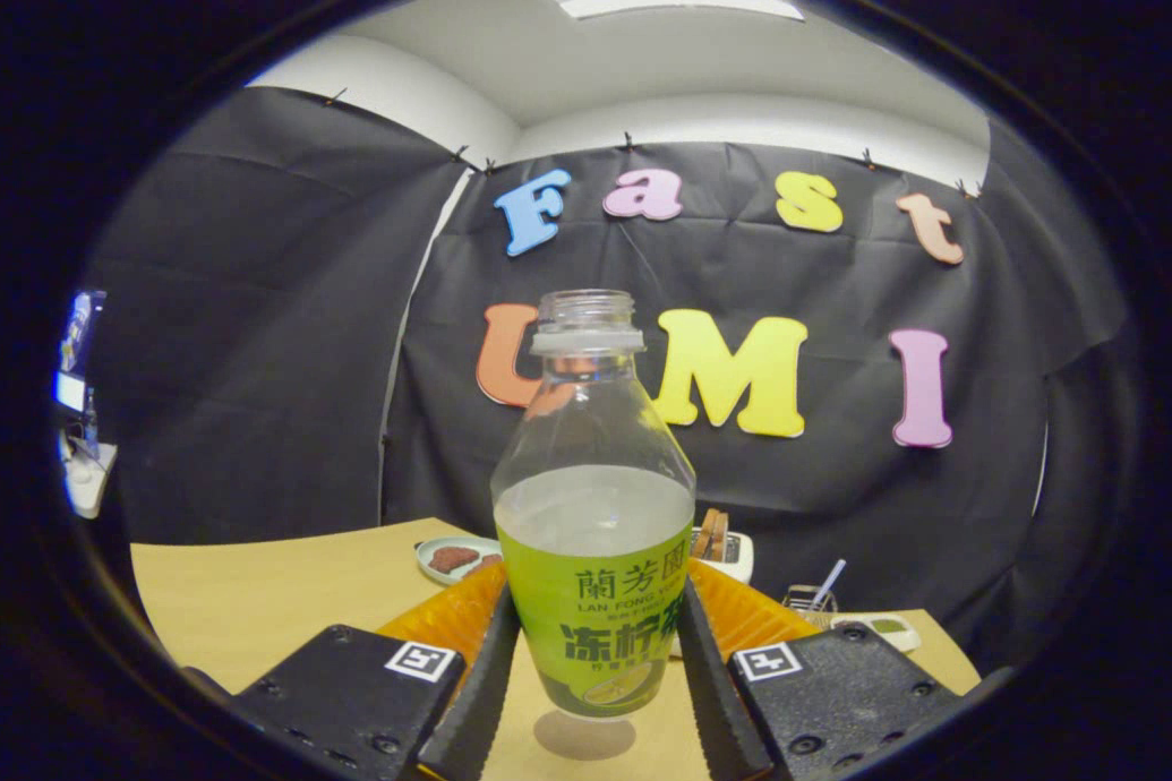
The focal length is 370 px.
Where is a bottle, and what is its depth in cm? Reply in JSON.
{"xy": [595, 482], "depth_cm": 9.5}
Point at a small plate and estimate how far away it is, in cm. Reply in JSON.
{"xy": [488, 547], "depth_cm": 67.7}
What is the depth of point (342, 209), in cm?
72.5
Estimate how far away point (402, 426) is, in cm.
94.3
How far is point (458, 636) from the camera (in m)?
0.082
